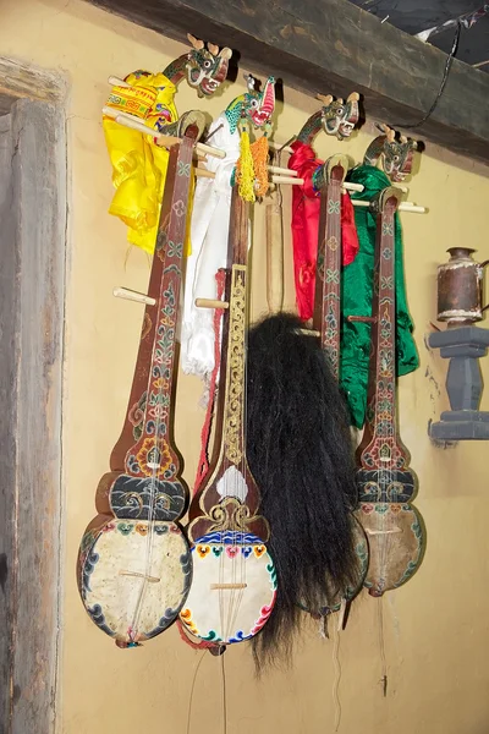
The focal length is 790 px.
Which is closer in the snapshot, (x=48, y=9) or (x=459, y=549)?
(x=48, y=9)

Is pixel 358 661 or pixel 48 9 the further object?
pixel 358 661

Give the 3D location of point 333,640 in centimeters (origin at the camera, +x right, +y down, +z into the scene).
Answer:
(24, 74, 214)

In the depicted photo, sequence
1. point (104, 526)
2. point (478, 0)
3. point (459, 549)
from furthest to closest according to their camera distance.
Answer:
point (459, 549) > point (478, 0) > point (104, 526)

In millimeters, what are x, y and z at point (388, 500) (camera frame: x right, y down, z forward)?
(360, 335, 1974)

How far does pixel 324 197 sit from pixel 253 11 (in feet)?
1.52

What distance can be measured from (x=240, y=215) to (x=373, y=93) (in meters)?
0.66

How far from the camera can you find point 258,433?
69.4 inches

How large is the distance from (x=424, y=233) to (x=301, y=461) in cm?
103

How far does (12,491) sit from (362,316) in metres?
0.97

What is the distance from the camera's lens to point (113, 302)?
1.77 metres

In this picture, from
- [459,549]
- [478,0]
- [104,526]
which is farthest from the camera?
[459,549]

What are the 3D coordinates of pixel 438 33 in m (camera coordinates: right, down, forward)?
(0.56, -0.96, 2.27)

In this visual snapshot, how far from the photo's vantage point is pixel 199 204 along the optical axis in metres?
1.86

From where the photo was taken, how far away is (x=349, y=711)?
217 cm

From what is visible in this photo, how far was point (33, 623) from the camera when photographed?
5.24ft

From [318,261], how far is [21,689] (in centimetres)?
116

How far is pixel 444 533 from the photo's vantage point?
244cm

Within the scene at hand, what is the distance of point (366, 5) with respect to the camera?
6.97 feet

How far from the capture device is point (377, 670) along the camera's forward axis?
2.24 m

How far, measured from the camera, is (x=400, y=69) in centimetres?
222

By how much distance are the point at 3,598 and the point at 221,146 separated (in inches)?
43.2
